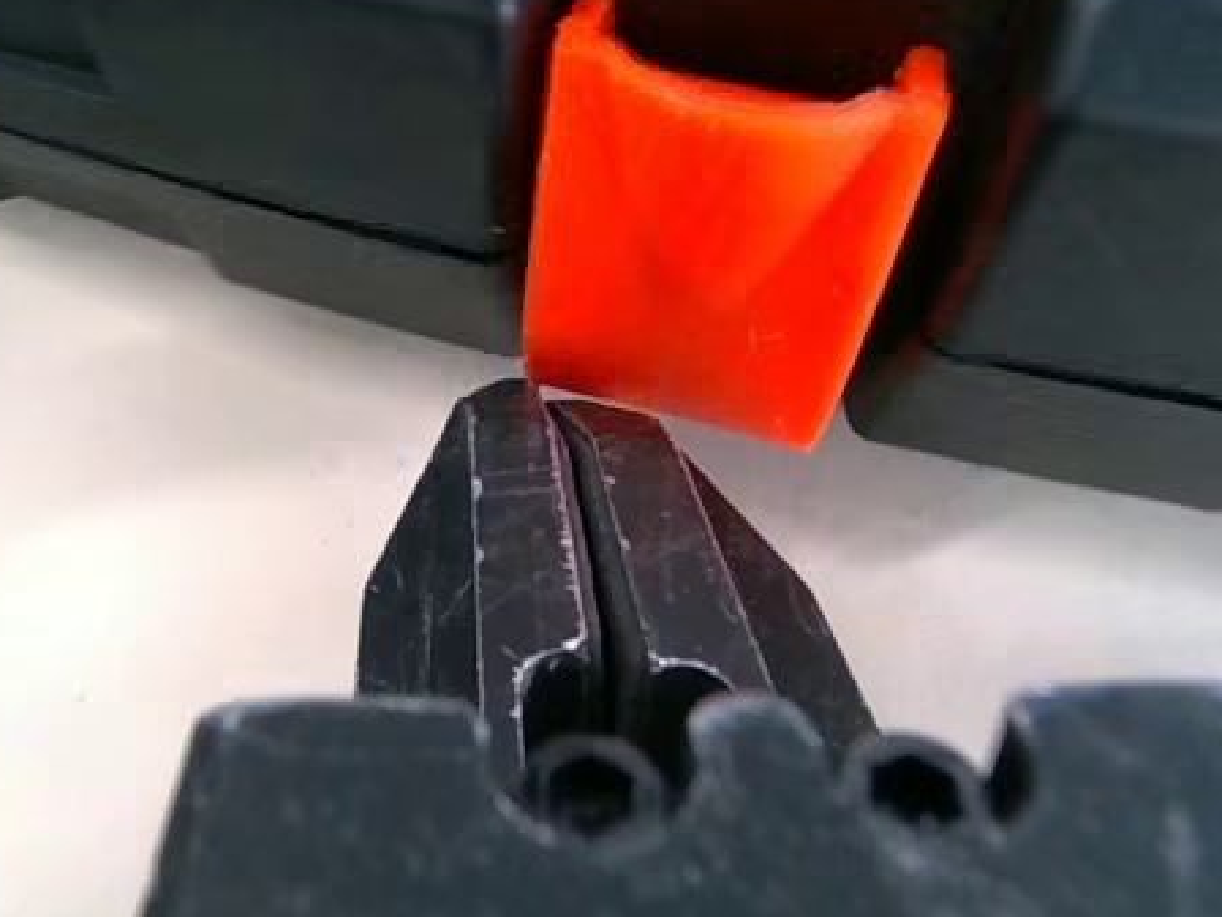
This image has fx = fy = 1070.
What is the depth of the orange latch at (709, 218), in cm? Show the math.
Physical span ≈ 2.8 cm
Edge pixels: (535, 185), (898, 255)
Apparent span = √((898 - 535)² + (255 - 185)²) = 370 px
Distance = focal length × physical span / apparent span = 1070 × 2.8 / 370 = 8.1 cm
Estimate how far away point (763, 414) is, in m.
0.093
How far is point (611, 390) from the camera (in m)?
0.096
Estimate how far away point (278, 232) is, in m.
0.114
